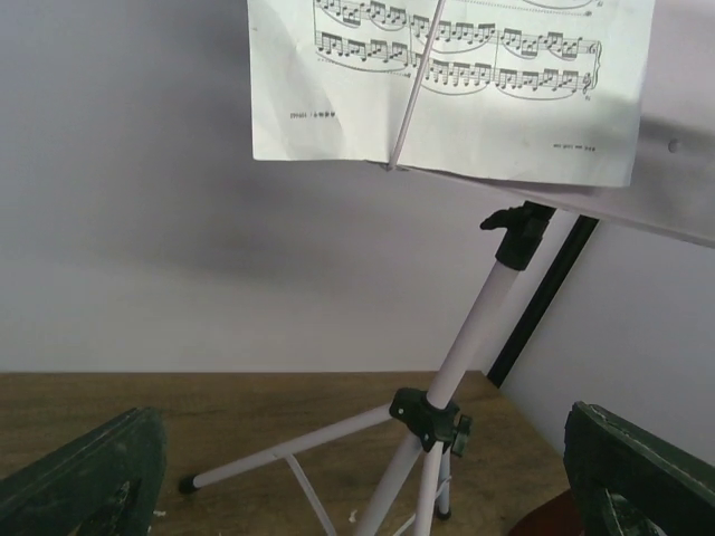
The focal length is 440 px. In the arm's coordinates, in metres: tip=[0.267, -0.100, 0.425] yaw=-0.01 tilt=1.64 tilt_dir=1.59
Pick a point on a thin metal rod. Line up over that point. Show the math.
Thin metal rod: pixel (418, 83)
Spot straight below the gripper: below the picture
Gap right in the picture ≈ -0.002 m
Gap up in the picture ≈ 0.140 m
Picture right, in the arm's axes = (cos(yaw), sin(yaw)) = (cos(-0.01), sin(-0.01)) = (1.000, -0.010)
Picture up, in the arm's axes = (-sin(yaw), cos(yaw)) = (0.010, 1.000)
Move = gap right * picture right + gap up * picture up = -0.002 * (1.000, -0.010) + 0.140 * (0.010, 1.000) = (-0.001, 0.140) m
New position = tip + move = (0.267, -0.100) + (-0.001, 0.140) = (0.266, 0.040) m
Distance to move = sqrt((-0.001)^2 + 0.140^2) = 0.140 m
Lined up already (within 0.02 m)? 0.140 >= 0.02, so no
